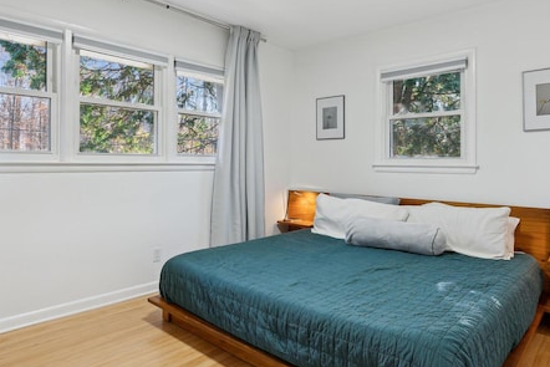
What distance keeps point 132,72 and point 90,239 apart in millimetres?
1406

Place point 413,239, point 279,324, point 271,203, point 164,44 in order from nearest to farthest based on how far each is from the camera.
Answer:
point 279,324, point 413,239, point 164,44, point 271,203

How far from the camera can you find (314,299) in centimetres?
193

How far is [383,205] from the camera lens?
3392 millimetres

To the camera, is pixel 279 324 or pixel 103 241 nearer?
pixel 279 324

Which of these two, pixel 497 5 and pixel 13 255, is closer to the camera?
pixel 13 255

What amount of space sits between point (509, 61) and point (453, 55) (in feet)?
1.43

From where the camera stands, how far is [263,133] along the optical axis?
4250 mm

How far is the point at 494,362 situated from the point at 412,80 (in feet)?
9.10

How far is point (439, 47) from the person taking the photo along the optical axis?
139 inches

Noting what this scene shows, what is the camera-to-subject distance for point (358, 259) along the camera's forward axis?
8.86 feet

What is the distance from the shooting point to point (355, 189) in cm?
408

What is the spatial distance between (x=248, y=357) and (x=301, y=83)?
3248 millimetres

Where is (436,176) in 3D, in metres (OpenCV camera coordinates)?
(1.41, -0.06, 3.56)

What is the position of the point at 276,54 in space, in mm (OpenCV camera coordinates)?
(19, -1410, 4469)

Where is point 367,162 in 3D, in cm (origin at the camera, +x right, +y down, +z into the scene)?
(92, -20, 401)

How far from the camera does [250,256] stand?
8.93 ft

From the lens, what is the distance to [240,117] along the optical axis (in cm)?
385

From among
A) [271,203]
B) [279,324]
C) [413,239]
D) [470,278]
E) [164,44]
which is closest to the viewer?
[279,324]

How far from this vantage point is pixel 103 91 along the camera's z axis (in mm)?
3178

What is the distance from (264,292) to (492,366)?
1.04m

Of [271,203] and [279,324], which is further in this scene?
[271,203]

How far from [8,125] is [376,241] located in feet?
8.81
